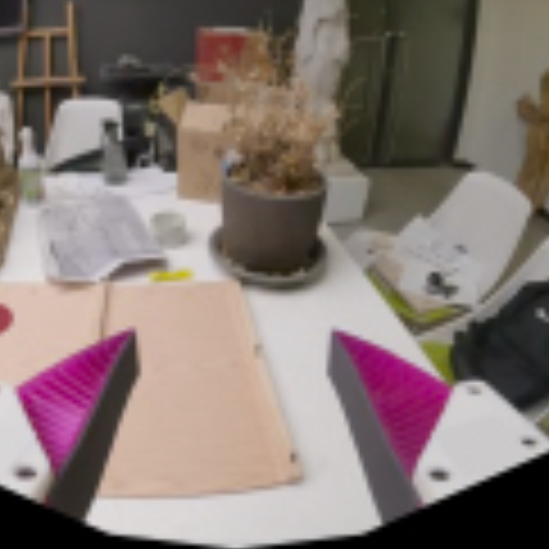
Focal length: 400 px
Operator: Which is closest to the camera between pixel column 165, row 410 and pixel column 283, row 165?
Robot: pixel column 165, row 410
Operator: Estimate the distance from the camera to the white table at column 310, row 319. Use cm. Leave out the unit.
Robot: 78.0
Operator: Along the viewing direction, how far away is pixel column 215, row 179, in cm? Leave out the unit.
Robot: 109.8
